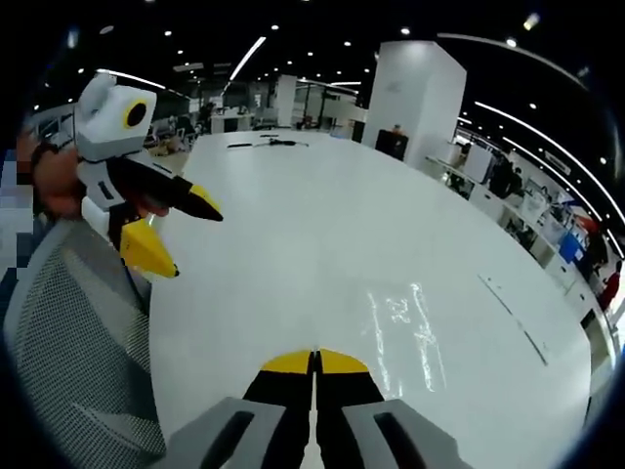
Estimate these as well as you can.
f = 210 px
**Question:** Of the spot at pixel (302,136) and the spot at pixel (370,234), which lies nearer to the camera?
**Answer:** The spot at pixel (370,234), it seems.

**Question:** Looking at this photo, is the spot at pixel (476,204) or the spot at pixel (466,311) farther from where the picture was taken?
**Answer:** I think the spot at pixel (476,204).

**Question:** Would the spot at pixel (342,154) be more than 180cm from the camera in this shot? Yes or no?
**Answer:** no

**Question:** I'm trying to tell which is farther from the camera, the spot at pixel (377,128) or the spot at pixel (374,319).
**Answer:** The spot at pixel (377,128) is farther.

